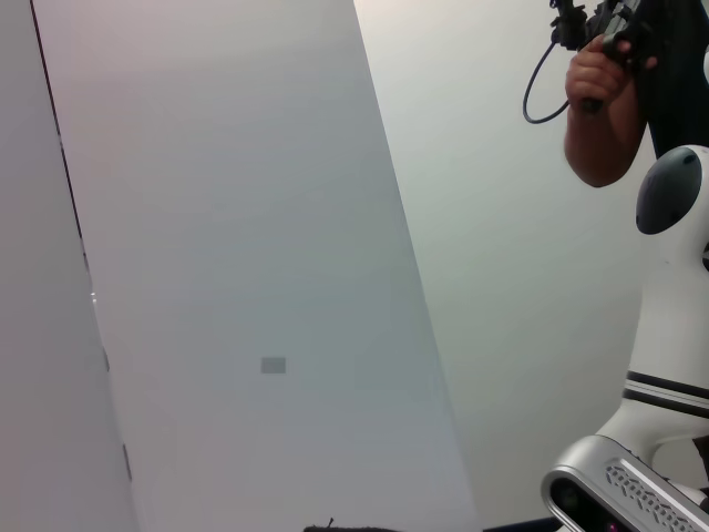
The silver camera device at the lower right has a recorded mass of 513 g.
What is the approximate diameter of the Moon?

About 3,474 kilometres

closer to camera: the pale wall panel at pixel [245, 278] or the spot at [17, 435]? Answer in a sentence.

Pretty sure it's the spot at [17, 435].

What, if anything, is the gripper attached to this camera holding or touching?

No gripper fingers or jaws belonging to this camera are clearly visible, so it cannot be seen holding or touching anything.

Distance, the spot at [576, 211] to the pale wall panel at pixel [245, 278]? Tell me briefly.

About 115.7 centimeters, straight-line.

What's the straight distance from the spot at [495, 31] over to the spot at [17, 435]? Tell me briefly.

Around 151.7 centimeters.

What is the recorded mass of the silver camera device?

513 g

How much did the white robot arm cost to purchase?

The price of the robot arm cannot be determined from the photo.

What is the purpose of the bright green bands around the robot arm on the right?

The bands around the robot arm are black, not green, and their purpose cannot be determined from the photo.

